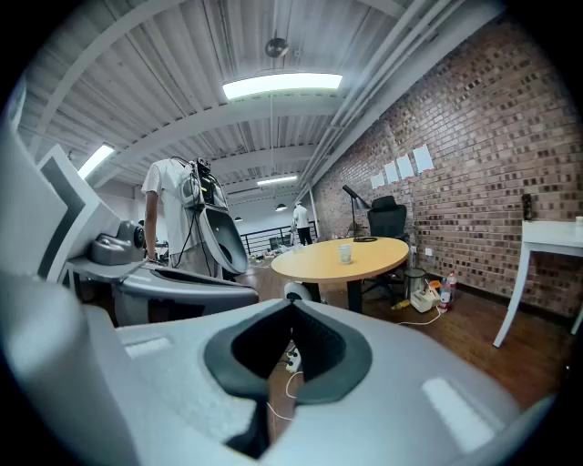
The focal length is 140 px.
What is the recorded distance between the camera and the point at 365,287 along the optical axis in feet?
5.515

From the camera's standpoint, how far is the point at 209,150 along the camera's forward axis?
2672mm

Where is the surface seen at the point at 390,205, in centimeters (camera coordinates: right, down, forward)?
(119.1, -32.1, 145.3)

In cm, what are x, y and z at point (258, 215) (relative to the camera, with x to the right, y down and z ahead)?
(-131.2, -62.6, 514.1)

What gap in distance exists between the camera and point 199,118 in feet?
4.732

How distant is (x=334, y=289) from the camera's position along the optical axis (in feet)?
6.188

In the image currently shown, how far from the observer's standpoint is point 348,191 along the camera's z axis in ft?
3.862

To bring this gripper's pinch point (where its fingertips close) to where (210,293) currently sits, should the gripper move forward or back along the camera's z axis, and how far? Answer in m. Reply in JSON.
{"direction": "back", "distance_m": 0.028}

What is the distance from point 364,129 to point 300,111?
1.210m

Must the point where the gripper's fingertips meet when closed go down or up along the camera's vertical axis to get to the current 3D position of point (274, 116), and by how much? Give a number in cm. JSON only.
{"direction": "up", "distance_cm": 192.6}

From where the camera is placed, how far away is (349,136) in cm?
249.8

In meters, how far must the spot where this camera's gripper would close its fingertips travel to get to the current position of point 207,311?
0.060

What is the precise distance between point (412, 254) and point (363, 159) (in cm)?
191.1

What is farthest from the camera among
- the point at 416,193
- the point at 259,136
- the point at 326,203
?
the point at 326,203

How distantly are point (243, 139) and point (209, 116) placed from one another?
1275mm

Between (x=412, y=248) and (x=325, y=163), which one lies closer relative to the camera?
(x=412, y=248)

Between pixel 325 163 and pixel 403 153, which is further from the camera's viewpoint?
pixel 325 163

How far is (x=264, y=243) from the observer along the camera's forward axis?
16.707 ft

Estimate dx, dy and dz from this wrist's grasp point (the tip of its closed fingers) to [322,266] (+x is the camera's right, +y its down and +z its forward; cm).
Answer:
(17.6, 14.0, 63.3)

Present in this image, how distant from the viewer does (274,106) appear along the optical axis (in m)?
1.627

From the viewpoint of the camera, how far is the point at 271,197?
517.7 centimetres

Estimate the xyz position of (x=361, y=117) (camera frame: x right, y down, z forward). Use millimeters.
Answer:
(1277, -2121, 1964)

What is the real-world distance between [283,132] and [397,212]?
2.820 m

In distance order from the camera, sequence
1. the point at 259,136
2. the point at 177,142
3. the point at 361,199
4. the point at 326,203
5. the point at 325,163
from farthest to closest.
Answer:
the point at 326,203 > the point at 325,163 > the point at 259,136 > the point at 177,142 > the point at 361,199

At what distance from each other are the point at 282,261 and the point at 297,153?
10.965 ft

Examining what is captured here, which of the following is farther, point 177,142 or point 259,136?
point 259,136

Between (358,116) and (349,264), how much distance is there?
2.790 m
